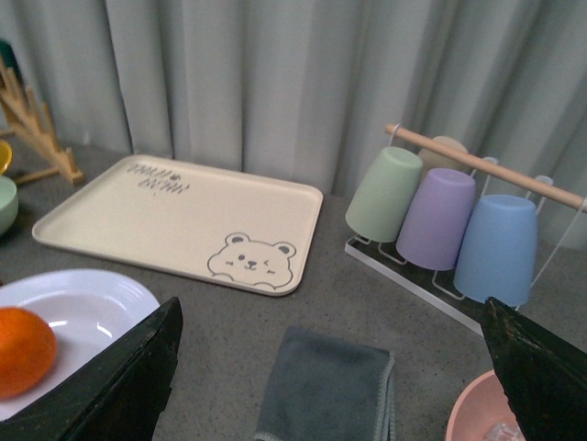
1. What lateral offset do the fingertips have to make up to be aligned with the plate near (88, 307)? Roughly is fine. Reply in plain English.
The left-right offset of the plate near (88, 307) with respect to the end effector is 24 cm to the left.
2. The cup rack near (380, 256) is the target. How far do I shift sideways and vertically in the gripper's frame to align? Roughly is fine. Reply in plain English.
To line the gripper up with the cup rack near (380, 256) in its own frame, it should move 11 cm to the right and 23 cm down.
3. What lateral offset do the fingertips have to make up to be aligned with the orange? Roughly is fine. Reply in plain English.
The left-right offset of the orange with respect to the end effector is 24 cm to the left.
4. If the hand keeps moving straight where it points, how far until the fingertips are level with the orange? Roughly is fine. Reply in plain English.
The forward distance from the fingertips along the gripper's axis to the orange is 15 cm.
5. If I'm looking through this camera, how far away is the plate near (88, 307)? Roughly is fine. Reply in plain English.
The plate near (88, 307) has a depth from the camera of 41 cm.
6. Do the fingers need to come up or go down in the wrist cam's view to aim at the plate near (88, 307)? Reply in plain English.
Going by the hand-eye camera, the hand must shift toward the plate near (88, 307) down.
